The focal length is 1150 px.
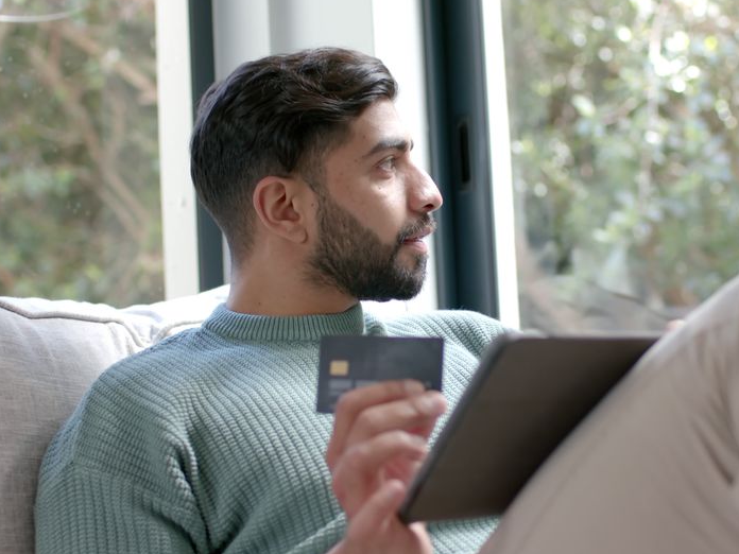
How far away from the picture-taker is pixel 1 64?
2.37m

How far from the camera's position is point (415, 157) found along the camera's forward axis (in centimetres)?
251

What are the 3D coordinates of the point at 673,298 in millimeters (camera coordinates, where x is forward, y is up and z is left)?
(2580, -49, -685)

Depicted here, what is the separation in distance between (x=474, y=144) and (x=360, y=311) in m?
0.98

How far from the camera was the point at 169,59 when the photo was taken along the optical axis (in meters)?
2.58

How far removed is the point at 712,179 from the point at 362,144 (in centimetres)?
123

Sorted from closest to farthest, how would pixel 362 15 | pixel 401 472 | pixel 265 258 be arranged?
pixel 401 472 → pixel 265 258 → pixel 362 15

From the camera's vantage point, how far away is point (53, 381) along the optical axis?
1.42m

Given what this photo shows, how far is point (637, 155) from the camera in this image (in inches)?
105

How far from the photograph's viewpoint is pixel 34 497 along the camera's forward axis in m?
1.32

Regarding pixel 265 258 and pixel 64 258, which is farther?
pixel 64 258

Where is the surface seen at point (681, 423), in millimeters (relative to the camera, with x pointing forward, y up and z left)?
(891, -114, -242)

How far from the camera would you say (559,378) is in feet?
3.02

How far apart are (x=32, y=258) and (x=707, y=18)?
5.09ft

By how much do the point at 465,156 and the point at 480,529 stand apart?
1.28 metres

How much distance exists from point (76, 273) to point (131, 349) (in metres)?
0.98

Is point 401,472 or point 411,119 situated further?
point 411,119

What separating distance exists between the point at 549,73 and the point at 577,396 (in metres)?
1.85

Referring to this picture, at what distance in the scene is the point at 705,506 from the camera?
908 millimetres

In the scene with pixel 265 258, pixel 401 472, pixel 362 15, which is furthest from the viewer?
pixel 362 15

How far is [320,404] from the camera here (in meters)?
1.02

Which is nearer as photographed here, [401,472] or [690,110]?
[401,472]

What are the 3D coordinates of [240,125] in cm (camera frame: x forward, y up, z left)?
(165, 22, 18)
